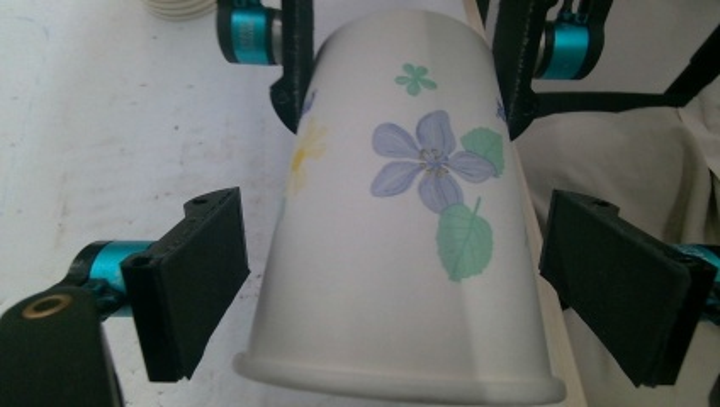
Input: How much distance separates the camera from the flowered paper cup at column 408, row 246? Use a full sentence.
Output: The flowered paper cup at column 408, row 246 is at a depth of 6.1cm.
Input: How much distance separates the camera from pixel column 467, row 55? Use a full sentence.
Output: Pixel column 467, row 55 is at a depth of 8.5cm.
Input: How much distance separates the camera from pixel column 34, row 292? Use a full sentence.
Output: Pixel column 34, row 292 is at a depth of 20.1cm.
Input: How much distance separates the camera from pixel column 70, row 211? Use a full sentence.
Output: Pixel column 70, row 211 is at a depth of 22.0cm.
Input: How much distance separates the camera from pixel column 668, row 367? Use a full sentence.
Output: Pixel column 668, row 367 is at a depth of 6.7cm.
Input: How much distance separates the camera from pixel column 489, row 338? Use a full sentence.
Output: Pixel column 489, row 338 is at a depth of 5.7cm.
